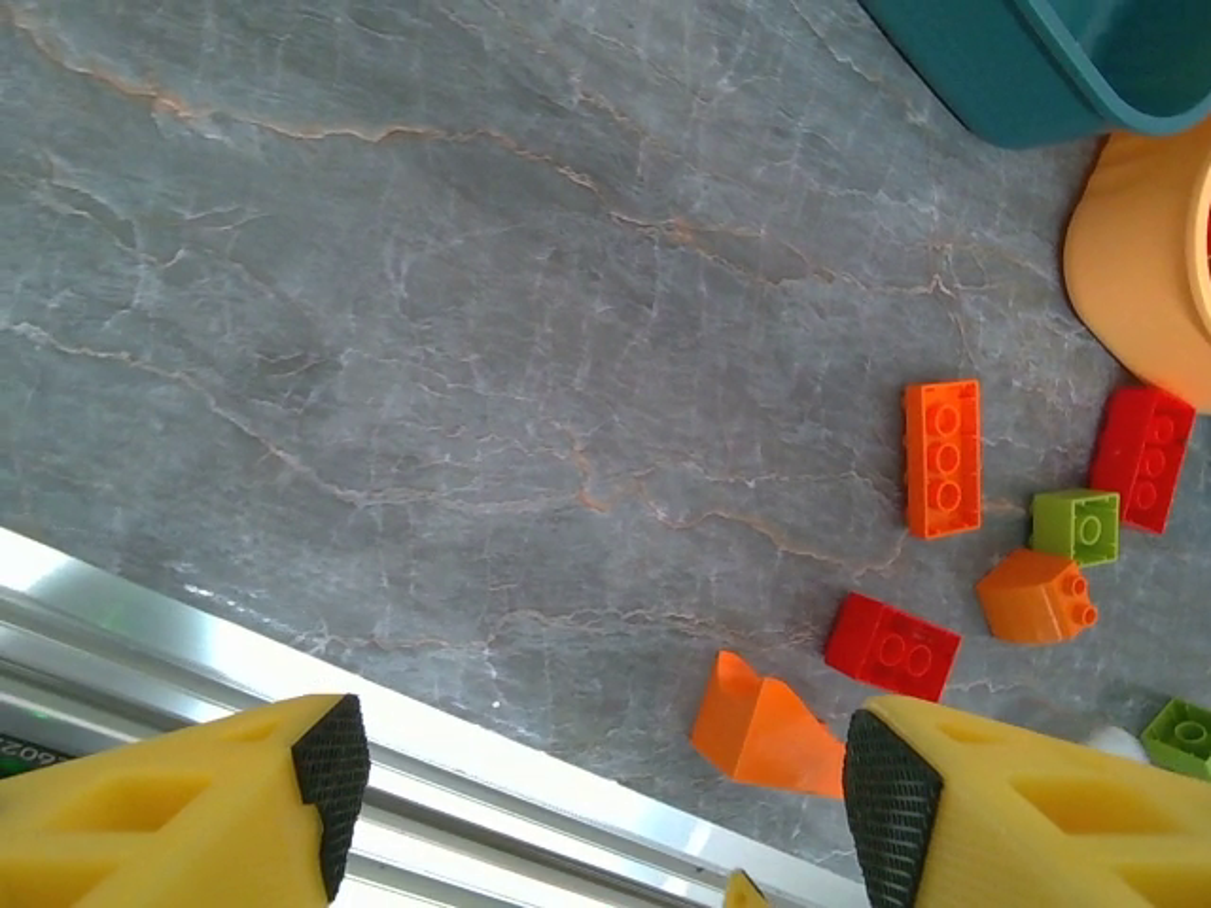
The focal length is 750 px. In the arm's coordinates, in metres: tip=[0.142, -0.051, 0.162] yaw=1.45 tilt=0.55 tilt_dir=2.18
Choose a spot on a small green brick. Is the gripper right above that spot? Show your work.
Small green brick: at (1073, 519)
Going straight down, the gripper lands at: (407, 523)
Offset right in the image ≈ 0.282 m
Offset up in the image ≈ -0.019 m
Image right, in the arm's axes = (cos(yaw), sin(yaw)) = (cos(1.45), sin(1.45)) = (0.121, 0.993)
Image up, in the arm's axes = (-sin(yaw), cos(yaw)) = (-0.993, 0.121)
Move = offset right × image right + offset up × image up = 0.282 × (0.121, 0.993) + (-0.019) × (-0.993, 0.121) = (0.053, 0.278) m
New position = tip + move = (0.142, -0.051) + (0.053, 0.278) = (0.195, 0.227) m
Length of the move = √(0.053² + 0.278²) = 0.283 m
Lined up (within 0.02 m)? 0.283 ≥ 0.02, so no
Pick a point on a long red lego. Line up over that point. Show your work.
Long red lego: at (939, 411)
Going straight down, the gripper lands at: (407, 523)
Offset right in the image ≈ 0.212 m
Offset up in the image ≈ 0.031 m
Image right, in the arm's axes = (cos(yaw), sin(yaw)) = (cos(1.45), sin(1.45)) = (0.121, 0.993)
Image up, in the arm's axes = (-sin(yaw), cos(yaw)) = (-0.993, 0.121)
Move = offset right × image right + offset up × image up = 0.212 × (0.121, 0.993) + 0.031 × (-0.993, 0.121) = (-0.005, 0.214) m
New position = tip + move = (0.142, -0.051) + (-0.005, 0.214) = (0.137, 0.163) m
Length of the move = √((-0.005)² + 0.214²) = 0.214 m
Already lined up (within 0.02 m)? 0.214 ≥ 0.02, so no
